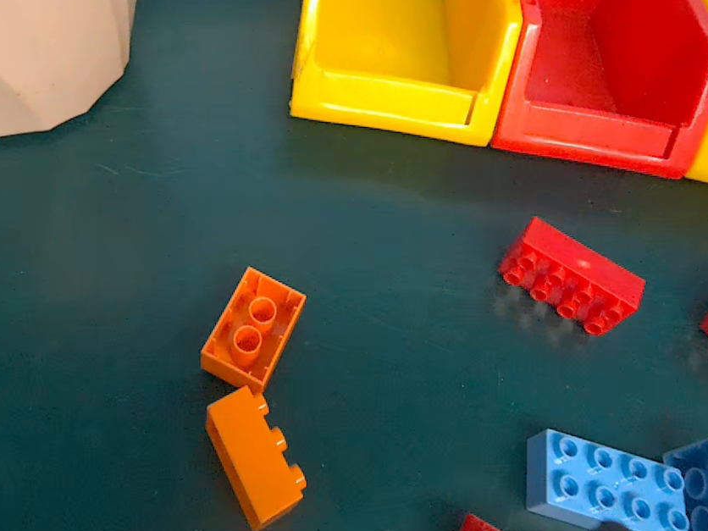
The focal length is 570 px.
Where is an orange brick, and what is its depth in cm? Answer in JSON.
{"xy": [245, 343], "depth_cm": 27.1}
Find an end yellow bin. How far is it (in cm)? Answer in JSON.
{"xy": [408, 25], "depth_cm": 41.2}
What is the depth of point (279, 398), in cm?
27.3
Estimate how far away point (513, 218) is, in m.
0.346
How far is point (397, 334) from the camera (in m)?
0.299
